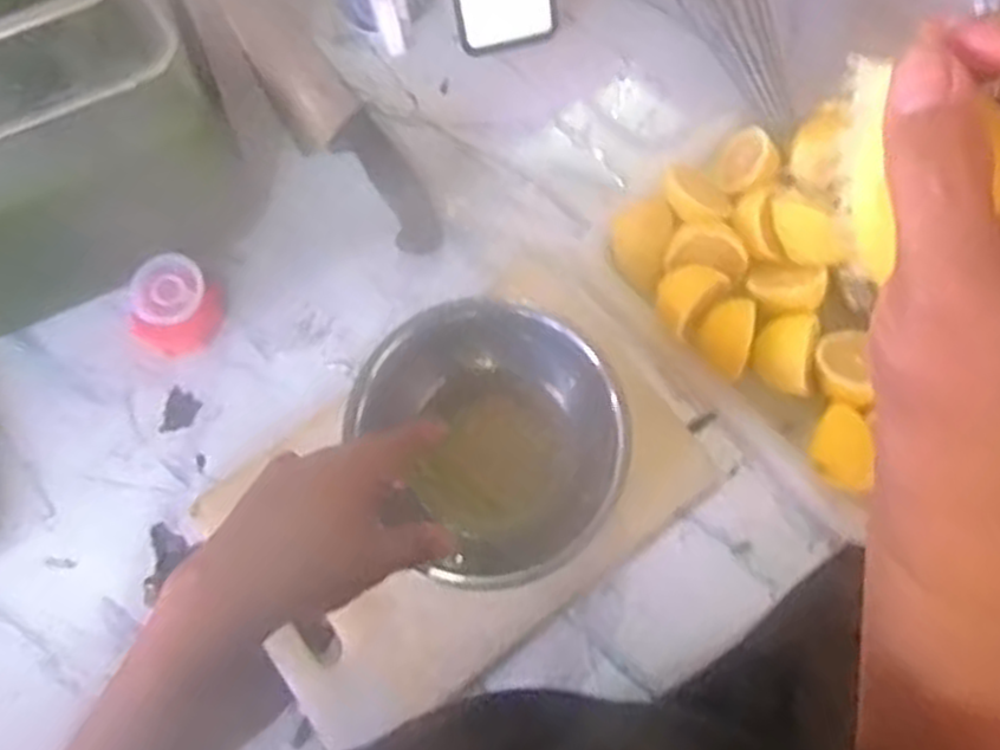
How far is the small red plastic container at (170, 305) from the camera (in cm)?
67.0
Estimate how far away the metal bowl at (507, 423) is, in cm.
60.3
